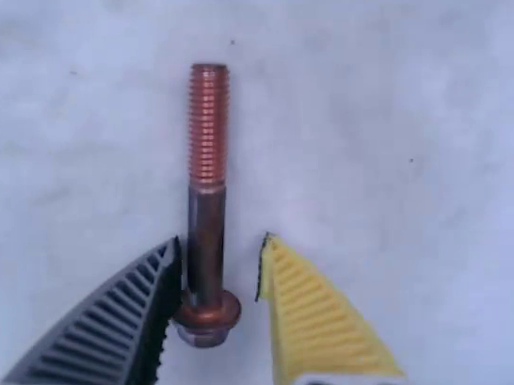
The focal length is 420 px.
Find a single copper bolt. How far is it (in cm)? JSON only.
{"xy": [208, 175], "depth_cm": 11.0}
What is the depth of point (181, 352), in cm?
14.0
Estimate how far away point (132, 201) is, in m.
0.117
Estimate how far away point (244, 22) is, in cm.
10.3
